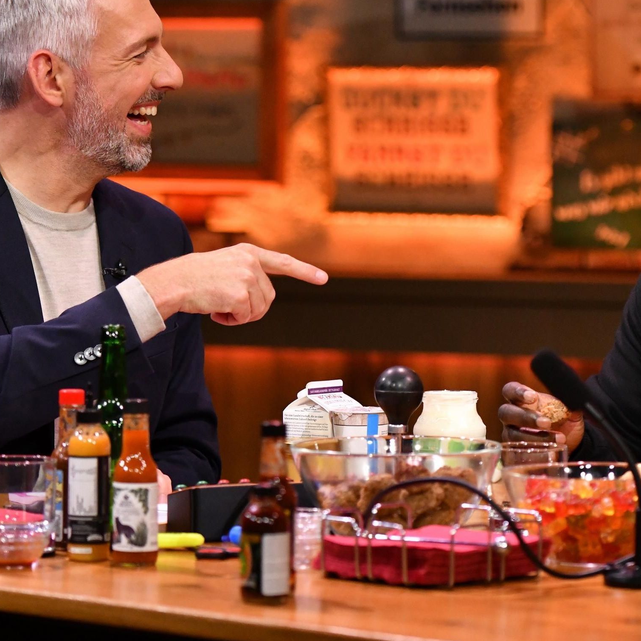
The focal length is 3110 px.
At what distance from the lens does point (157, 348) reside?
5165 millimetres

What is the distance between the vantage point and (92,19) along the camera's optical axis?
5.49 metres

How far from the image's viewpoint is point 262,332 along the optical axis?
32.1 feet

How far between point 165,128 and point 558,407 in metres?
5.32

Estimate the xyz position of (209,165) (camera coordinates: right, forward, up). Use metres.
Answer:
(-0.35, 9.93, 0.49)

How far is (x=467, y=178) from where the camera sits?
30.8 ft

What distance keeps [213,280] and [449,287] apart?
476 centimetres

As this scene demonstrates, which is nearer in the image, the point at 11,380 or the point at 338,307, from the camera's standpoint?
the point at 11,380

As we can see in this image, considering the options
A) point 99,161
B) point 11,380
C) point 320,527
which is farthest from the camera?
point 99,161

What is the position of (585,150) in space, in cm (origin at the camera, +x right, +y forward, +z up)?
(78, 914, 50)

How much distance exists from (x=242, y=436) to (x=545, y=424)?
5241 millimetres

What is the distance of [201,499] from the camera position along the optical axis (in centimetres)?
396

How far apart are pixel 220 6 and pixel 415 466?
21.2 feet

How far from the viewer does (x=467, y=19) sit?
939 cm

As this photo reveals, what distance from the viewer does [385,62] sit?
377 inches

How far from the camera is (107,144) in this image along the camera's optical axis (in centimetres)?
547

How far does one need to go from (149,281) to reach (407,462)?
3.51 ft

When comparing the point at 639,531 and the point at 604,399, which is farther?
the point at 604,399

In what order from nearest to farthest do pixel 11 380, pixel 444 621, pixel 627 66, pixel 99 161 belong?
pixel 444 621 < pixel 11 380 < pixel 99 161 < pixel 627 66

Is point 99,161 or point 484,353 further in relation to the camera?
point 484,353

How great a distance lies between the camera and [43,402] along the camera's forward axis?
178 inches

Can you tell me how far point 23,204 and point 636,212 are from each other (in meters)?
3.89

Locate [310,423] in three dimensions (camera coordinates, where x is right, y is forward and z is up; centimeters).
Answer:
(-1, 467, -15)
